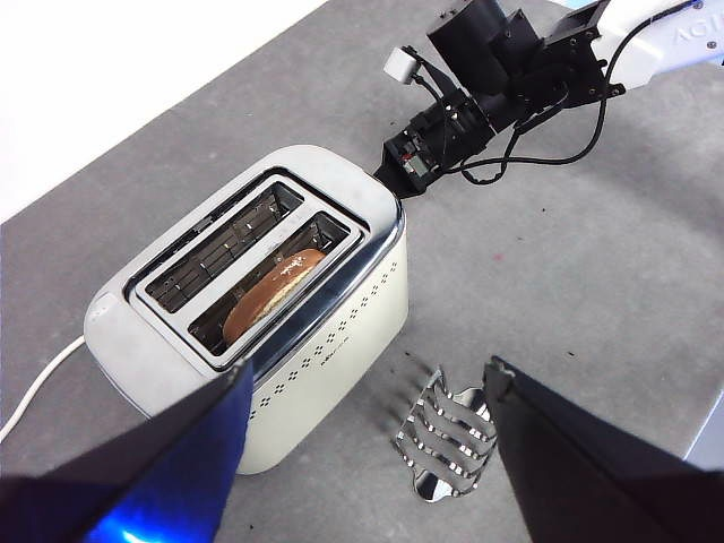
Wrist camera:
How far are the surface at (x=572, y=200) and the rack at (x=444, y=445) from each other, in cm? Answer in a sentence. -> The vector from the surface at (x=572, y=200) to the rack at (x=444, y=445) has a length of 33.8 centimeters.
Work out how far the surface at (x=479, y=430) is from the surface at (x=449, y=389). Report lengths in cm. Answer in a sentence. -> Taking depth into account, the surface at (x=479, y=430) and the surface at (x=449, y=389) are 4.8 centimeters apart.
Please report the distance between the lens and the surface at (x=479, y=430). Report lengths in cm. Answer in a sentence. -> The range from the camera to the surface at (x=479, y=430) is 48.9 centimeters.
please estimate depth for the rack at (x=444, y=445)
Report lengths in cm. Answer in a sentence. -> From the lens, the rack at (x=444, y=445) is about 48.6 centimeters away.
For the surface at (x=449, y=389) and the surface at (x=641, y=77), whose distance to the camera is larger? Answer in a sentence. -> Of the surface at (x=449, y=389) and the surface at (x=641, y=77), the one with the larger depth is the surface at (x=449, y=389).
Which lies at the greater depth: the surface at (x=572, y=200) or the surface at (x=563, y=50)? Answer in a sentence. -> When the surface at (x=572, y=200) and the surface at (x=563, y=50) are compared by camera distance, the farther is the surface at (x=572, y=200).
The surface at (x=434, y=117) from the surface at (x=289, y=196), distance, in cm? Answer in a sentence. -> Between the surface at (x=434, y=117) and the surface at (x=289, y=196), the distance is 17.4 centimeters.
